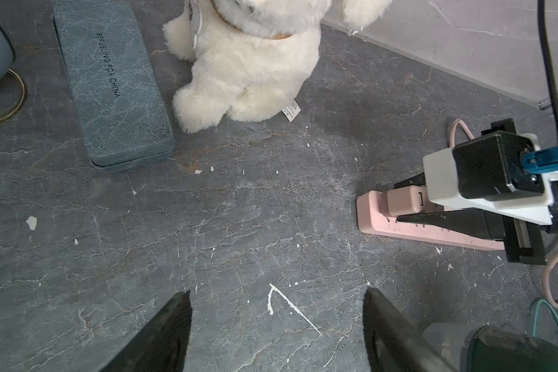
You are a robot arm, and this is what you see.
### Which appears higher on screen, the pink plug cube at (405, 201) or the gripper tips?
the pink plug cube at (405, 201)

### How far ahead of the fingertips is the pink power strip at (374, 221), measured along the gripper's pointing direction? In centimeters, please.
approx. 15.6cm

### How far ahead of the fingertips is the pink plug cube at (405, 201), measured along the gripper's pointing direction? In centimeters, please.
approx. 14.8cm

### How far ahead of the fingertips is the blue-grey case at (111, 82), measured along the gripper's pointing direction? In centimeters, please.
approx. 16.0cm

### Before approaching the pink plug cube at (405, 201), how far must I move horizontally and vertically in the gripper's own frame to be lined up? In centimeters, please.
13.4cm to the right and 5.3cm down

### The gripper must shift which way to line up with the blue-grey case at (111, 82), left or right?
left

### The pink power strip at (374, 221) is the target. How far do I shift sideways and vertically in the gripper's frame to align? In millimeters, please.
110mm to the right and 84mm down

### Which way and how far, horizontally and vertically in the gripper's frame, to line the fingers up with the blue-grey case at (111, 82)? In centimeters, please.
14.5cm to the left and 5.6cm up

